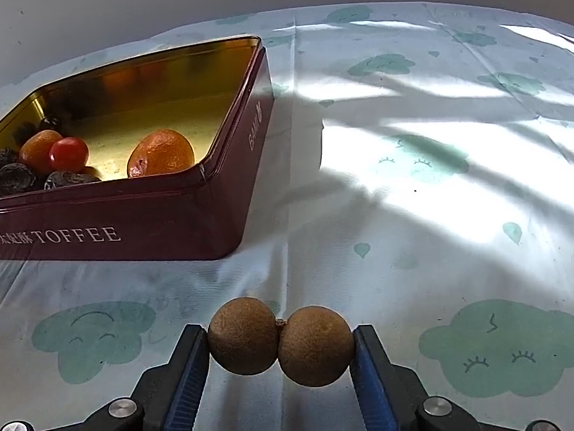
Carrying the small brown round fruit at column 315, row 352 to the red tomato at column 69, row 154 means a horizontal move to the left in the frame.
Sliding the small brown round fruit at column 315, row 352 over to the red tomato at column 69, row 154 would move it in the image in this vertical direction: up.
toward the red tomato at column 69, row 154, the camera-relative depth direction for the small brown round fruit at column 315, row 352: farther
